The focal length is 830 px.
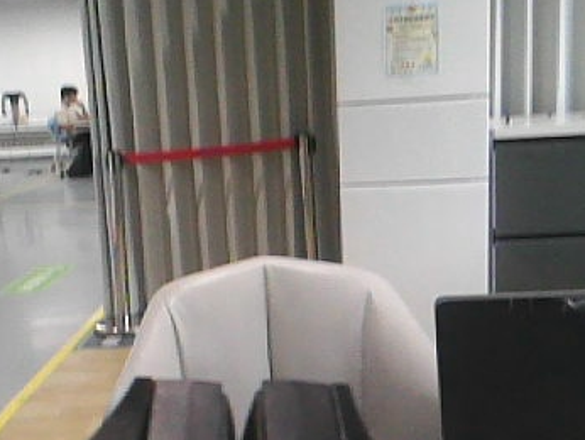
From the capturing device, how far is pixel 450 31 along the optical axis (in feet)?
10.892

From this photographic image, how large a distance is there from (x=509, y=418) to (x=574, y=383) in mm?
70

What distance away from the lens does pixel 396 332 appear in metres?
1.164

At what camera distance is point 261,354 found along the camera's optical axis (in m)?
1.212

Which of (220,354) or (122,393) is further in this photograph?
(220,354)

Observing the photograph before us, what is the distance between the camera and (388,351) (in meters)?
1.159

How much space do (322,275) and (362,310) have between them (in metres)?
0.082

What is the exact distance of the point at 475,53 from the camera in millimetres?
3326

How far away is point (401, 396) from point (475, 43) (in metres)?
2.439

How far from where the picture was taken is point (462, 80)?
10.988 ft

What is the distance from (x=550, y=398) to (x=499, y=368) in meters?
0.056

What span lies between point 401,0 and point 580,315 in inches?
105.25

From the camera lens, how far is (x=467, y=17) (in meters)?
3.305

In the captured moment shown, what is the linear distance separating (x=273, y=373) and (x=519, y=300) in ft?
1.636

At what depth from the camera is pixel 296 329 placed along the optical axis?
121.4cm

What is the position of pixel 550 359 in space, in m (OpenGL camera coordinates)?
(0.249, -0.136, -0.821)

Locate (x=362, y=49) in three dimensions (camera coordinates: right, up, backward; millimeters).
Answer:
(277, 677, -3370)

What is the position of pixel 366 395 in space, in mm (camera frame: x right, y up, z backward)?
(104, -249, -1181)

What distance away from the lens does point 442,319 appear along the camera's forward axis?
0.822 metres
